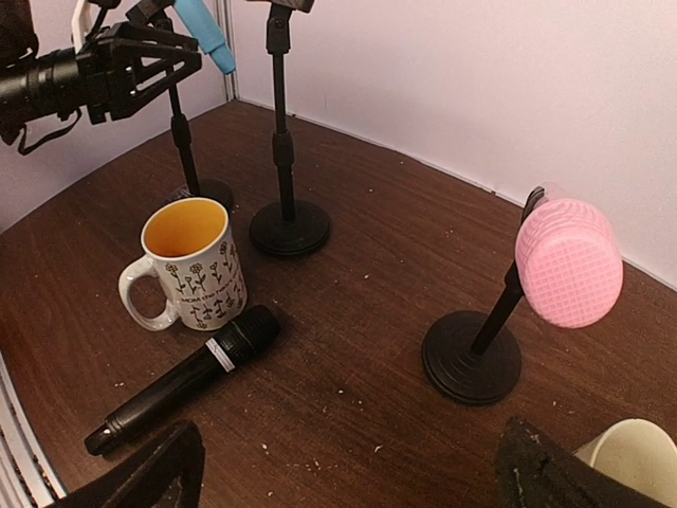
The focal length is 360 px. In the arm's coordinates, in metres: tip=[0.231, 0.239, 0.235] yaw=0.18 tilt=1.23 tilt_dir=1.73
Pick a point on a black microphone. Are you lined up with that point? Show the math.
Black microphone: at (245, 338)
Where the gripper would land, going straight down: below the picture
Offset right in the picture ≈ -0.090 m
Offset up in the picture ≈ 0.149 m
Picture right, in the arm's axes = (cos(yaw), sin(yaw)) = (cos(0.18), sin(0.18)) = (0.984, 0.179)
Picture up, in the arm's axes = (-sin(yaw), cos(yaw)) = (-0.179, 0.984)
Move = offset right * picture right + offset up * picture up = -0.090 * (0.984, 0.179) + 0.149 * (-0.179, 0.984) = (-0.115, 0.131) m
New position = tip + move = (0.231, 0.239) + (-0.115, 0.131) = (0.116, 0.370) m
Distance to move = sqrt((-0.115)^2 + 0.131^2) = 0.174 m
Lined up (within 0.02 m)? 0.174 >= 0.02, so no
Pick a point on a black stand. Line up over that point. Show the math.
Black stand: at (471, 351)
Where the gripper would land, going straight down: below the picture
Offset right in the picture ≈ 0.131 m
Offset up in the picture ≈ 0.147 m
Picture right, in the arm's axes = (cos(yaw), sin(yaw)) = (cos(0.18), sin(0.18)) = (0.984, 0.179)
Picture up, in the arm's axes = (-sin(yaw), cos(yaw)) = (-0.179, 0.984)
Move = offset right * picture right + offset up * picture up = 0.131 * (0.984, 0.179) + 0.147 * (-0.179, 0.984) = (0.103, 0.168) m
New position = tip + move = (0.231, 0.239) + (0.103, 0.168) = (0.334, 0.407) m
Distance to move = sqrt(0.103^2 + 0.168^2) = 0.197 m
Already lined up (within 0.02 m)? 0.197 >= 0.02, so no
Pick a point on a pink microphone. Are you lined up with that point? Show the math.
Pink microphone: at (567, 267)
Where the gripper would land, going straight down: below the picture
Offset right in the picture ≈ 0.071 m
Offset up in the picture ≈ 0.040 m
Picture right, in the arm's axes = (cos(yaw), sin(yaw)) = (cos(0.18), sin(0.18)) = (0.984, 0.179)
Picture up, in the arm's axes = (-sin(yaw), cos(yaw)) = (-0.179, 0.984)
Move = offset right * picture right + offset up * picture up = 0.071 * (0.984, 0.179) + 0.040 * (-0.179, 0.984) = (0.063, 0.052) m
New position = tip + move = (0.231, 0.239) + (0.063, 0.052) = (0.294, 0.291) m
Distance to move = sqrt(0.063^2 + 0.052^2) = 0.082 m
Lined up (within 0.02 m)? 0.082 >= 0.02, so no
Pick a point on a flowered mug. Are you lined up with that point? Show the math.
Flowered mug: at (186, 237)
Where the gripper would land, going straight down: below the picture
Offset right in the picture ≈ -0.165 m
Offset up in the picture ≈ 0.242 m
Picture right, in the arm's axes = (cos(yaw), sin(yaw)) = (cos(0.18), sin(0.18)) = (0.984, 0.179)
Picture up, in the arm's axes = (-sin(yaw), cos(yaw)) = (-0.179, 0.984)
Move = offset right * picture right + offset up * picture up = -0.165 * (0.984, 0.179) + 0.242 * (-0.179, 0.984) = (-0.206, 0.209) m
New position = tip + move = (0.231, 0.239) + (-0.206, 0.209) = (0.025, 0.448) m
Distance to move = sqrt((-0.206)^2 + 0.209^2) = 0.293 m
Lined up (within 0.02 m)? 0.293 >= 0.02, so no
